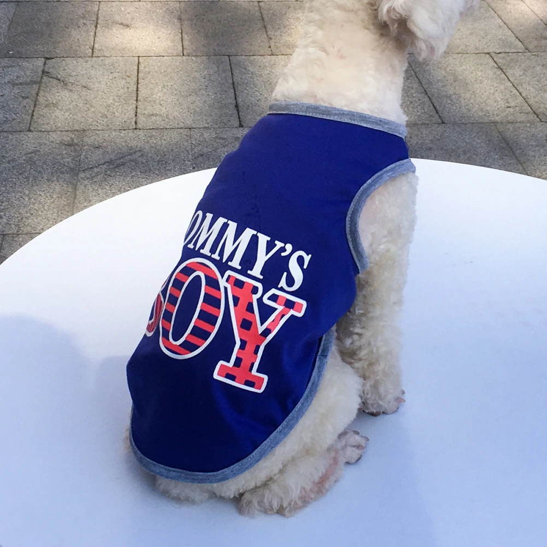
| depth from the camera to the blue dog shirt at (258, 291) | 65.5 centimetres |
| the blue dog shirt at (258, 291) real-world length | 27.0 centimetres |
